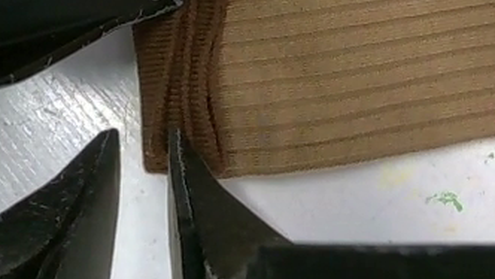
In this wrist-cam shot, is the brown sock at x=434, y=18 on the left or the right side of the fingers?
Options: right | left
right
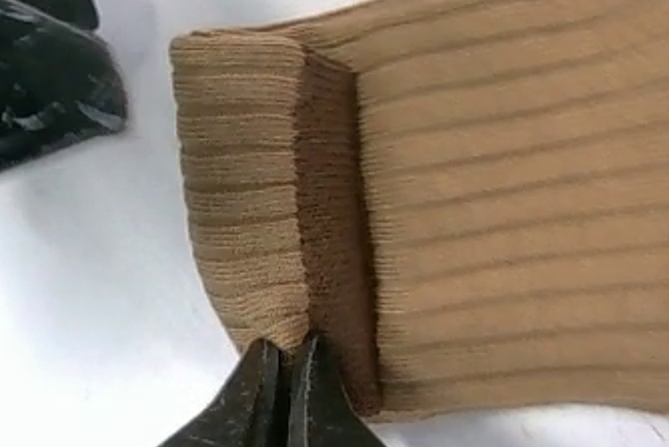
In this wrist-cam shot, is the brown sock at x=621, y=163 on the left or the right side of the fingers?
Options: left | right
right
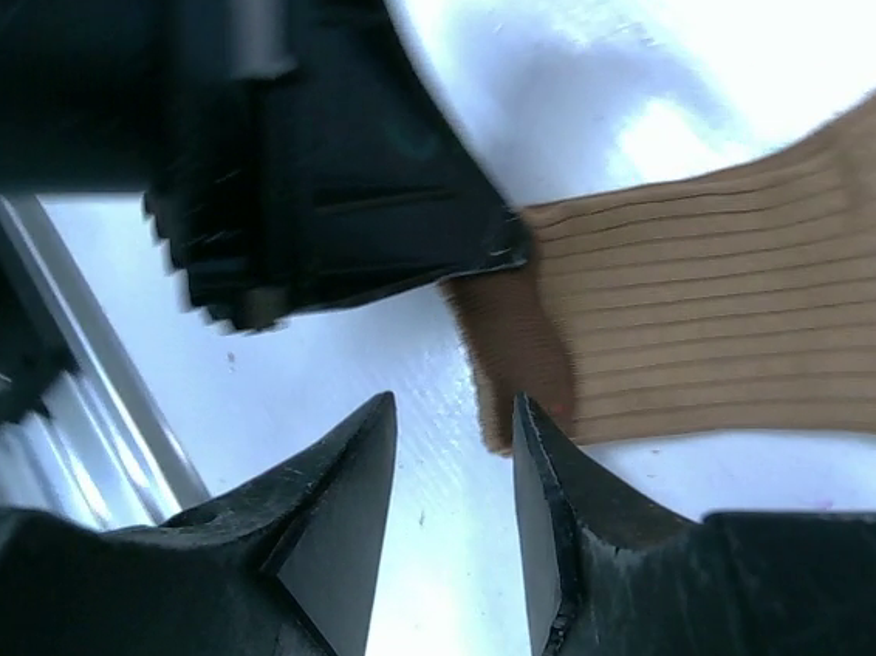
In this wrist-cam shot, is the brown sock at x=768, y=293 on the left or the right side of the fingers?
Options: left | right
right
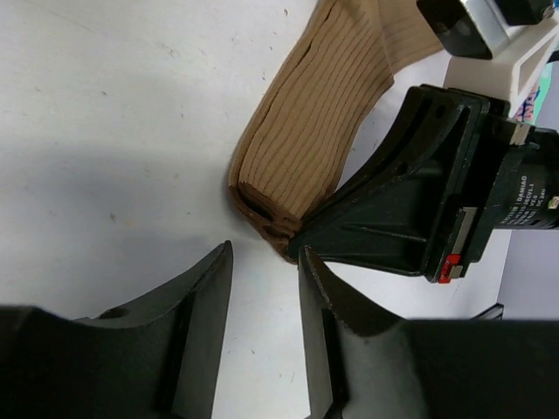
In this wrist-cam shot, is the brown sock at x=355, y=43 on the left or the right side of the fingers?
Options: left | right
right
